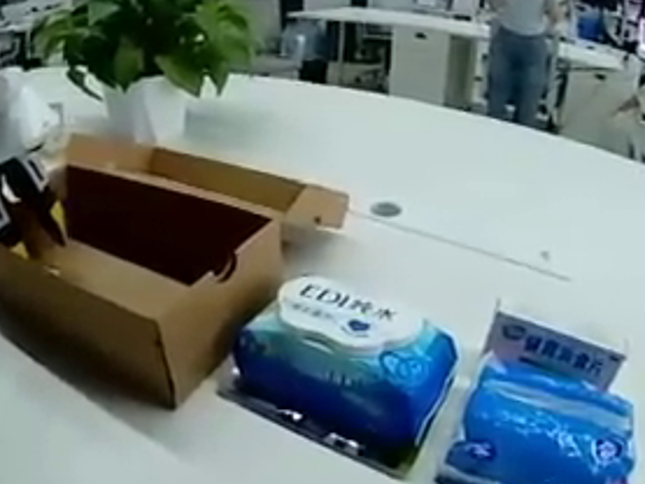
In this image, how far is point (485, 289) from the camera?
494mm

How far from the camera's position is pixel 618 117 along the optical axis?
7.925 ft

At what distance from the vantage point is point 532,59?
98.18 inches

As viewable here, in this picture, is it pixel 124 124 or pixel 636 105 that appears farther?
pixel 636 105

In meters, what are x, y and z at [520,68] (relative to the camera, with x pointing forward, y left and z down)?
(2.549, -1.158, -0.993)

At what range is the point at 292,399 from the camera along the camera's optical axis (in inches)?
13.35

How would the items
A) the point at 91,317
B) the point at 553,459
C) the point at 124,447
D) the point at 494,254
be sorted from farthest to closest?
the point at 494,254 → the point at 91,317 → the point at 124,447 → the point at 553,459

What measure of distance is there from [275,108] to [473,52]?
291.1 centimetres

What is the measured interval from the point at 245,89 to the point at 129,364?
983 mm

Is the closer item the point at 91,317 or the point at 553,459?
the point at 553,459

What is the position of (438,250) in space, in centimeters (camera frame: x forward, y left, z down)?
(55.6, -13.4, 0.9)

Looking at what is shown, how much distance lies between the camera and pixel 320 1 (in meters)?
5.239

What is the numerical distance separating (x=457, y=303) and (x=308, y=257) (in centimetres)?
16.5

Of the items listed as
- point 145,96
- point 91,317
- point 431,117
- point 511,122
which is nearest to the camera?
point 91,317

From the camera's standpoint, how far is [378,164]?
77.5cm

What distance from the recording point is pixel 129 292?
17.81 inches

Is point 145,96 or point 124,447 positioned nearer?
point 124,447

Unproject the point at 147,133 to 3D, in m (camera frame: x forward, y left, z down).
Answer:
(0.801, 0.299, -0.191)

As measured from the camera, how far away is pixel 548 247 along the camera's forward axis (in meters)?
0.576

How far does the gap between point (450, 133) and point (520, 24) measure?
1.967m

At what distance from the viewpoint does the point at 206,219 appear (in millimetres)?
446

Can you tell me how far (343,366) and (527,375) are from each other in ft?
0.423

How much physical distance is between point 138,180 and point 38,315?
0.554 feet
